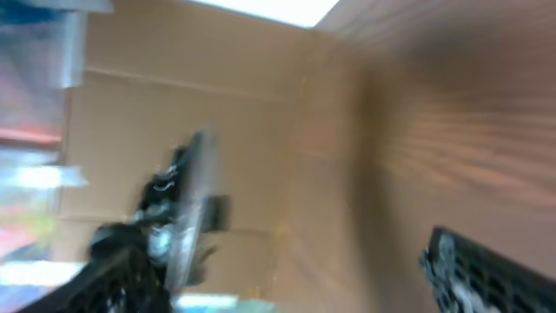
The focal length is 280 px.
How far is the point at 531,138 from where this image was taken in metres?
0.205

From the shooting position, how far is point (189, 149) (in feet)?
0.992

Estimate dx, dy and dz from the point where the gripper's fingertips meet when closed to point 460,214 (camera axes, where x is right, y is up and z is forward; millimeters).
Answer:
(169, -19, 160)

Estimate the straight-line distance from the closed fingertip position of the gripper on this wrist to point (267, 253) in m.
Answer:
0.792

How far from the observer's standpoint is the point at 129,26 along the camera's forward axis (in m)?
0.719

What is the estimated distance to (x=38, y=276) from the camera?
742 millimetres

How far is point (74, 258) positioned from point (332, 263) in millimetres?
696

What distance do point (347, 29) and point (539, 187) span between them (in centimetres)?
45.4

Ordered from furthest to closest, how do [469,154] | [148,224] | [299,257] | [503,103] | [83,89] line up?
[83,89]
[299,257]
[148,224]
[469,154]
[503,103]

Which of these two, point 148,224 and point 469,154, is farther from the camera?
point 148,224

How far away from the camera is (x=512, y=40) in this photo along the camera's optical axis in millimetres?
228

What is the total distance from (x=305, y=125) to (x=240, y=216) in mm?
322

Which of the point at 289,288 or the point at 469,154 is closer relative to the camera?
the point at 469,154

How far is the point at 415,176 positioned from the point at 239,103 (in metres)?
0.562

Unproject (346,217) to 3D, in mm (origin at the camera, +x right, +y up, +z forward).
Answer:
(116, -103, 463)

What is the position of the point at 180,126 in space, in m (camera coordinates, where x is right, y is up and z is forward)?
(-0.257, 0.077, 0.763)

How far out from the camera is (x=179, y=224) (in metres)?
0.305

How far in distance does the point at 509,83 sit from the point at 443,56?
8.8cm

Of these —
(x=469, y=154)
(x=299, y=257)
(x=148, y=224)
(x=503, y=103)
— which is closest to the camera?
(x=503, y=103)

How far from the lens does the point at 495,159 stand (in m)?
0.229

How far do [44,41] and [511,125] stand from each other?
0.925 m

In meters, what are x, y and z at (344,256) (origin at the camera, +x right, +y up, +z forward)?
(0.111, -0.163, 0.454)

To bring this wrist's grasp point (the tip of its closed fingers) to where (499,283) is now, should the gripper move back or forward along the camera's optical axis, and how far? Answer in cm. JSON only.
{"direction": "back", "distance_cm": 2.9}

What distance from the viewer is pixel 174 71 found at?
749 millimetres

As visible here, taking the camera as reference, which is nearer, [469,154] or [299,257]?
[469,154]

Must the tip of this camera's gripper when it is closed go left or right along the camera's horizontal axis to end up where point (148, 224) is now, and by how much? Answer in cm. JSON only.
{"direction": "left", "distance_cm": 13.9}

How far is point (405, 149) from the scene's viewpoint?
34.1 cm
